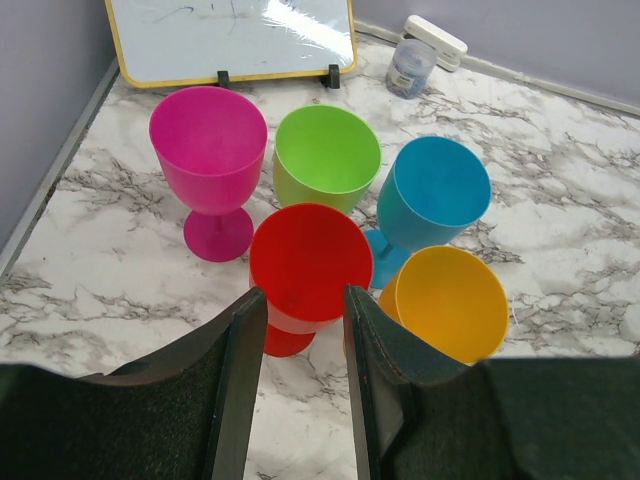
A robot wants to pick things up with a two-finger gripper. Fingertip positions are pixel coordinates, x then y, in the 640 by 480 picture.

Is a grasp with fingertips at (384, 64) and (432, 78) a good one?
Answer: Yes

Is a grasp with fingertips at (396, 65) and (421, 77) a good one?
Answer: No

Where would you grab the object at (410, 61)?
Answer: [[383, 59], [433, 83]]

